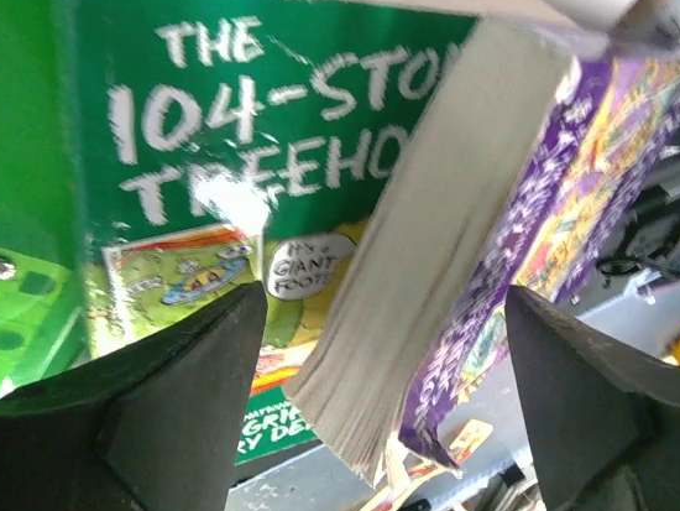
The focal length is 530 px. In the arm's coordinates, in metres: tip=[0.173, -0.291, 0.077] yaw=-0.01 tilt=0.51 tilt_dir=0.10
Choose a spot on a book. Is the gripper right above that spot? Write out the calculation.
Book: pixel (560, 103)
Going straight down, the gripper lands at: (383, 294)
Error right in the picture ≈ 0.037 m
Error up in the picture ≈ 0.056 m
Picture right, in the arm's axes = (cos(yaw), sin(yaw)) = (cos(-0.01), sin(-0.01)) = (1.000, -0.010)
Picture up, in the arm's axes = (-sin(yaw), cos(yaw)) = (0.010, 1.000)
Move = error right × picture right + error up × picture up = 0.037 × (1.000, -0.010) + 0.056 × (0.010, 1.000) = (0.038, 0.056) m
Target = tip + move = (0.173, -0.291) + (0.038, 0.056) = (0.211, -0.235) m
Distance to move = √(0.038² + 0.056²) = 0.068 m
Lined up (within 0.02 m)? 0.068 ≥ 0.02, so no
